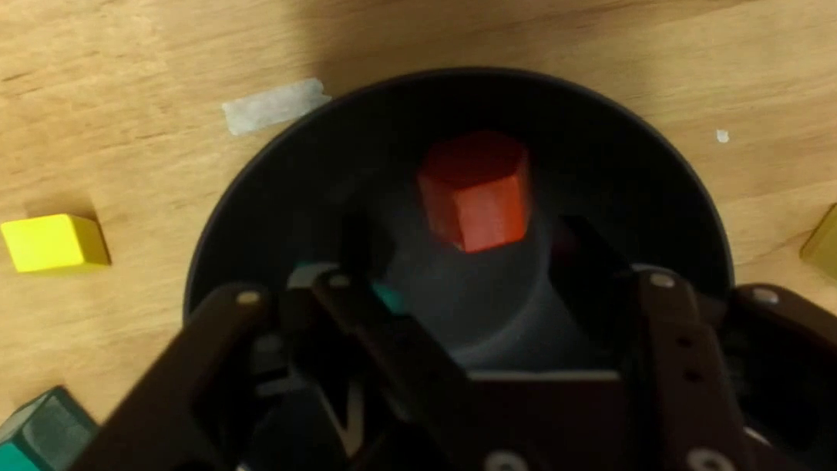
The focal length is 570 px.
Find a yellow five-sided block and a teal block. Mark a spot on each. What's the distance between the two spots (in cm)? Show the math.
Yellow five-sided block: pixel (56, 246), depth ≈ 21.6 cm
Teal block: pixel (32, 448), depth ≈ 23.0 cm
Gap across the image ≈ 8.5 cm
Depth gap = 23.0 − 21.6 = 1.4 cm
Straight-line distance = √(gap across the image² + depth gap²) = √(8.5² + 1.4²) = 8.6 cm
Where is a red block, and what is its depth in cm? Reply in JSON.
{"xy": [475, 178], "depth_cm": 18.3}
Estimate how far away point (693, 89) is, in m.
0.22
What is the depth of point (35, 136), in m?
0.22
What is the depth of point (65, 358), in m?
0.26
